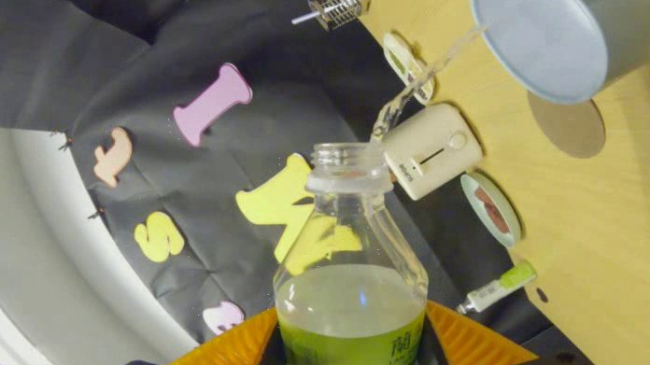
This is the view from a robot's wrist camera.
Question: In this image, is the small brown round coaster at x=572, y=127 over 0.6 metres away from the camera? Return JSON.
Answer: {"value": false}

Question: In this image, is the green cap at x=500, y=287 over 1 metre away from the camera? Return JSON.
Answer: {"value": false}

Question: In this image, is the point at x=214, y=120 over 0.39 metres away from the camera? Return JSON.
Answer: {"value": true}

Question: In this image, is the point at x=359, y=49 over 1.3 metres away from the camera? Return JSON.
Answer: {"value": false}

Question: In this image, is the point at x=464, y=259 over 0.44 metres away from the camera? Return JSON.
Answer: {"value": true}

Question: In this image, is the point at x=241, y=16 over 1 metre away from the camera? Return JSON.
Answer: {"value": false}

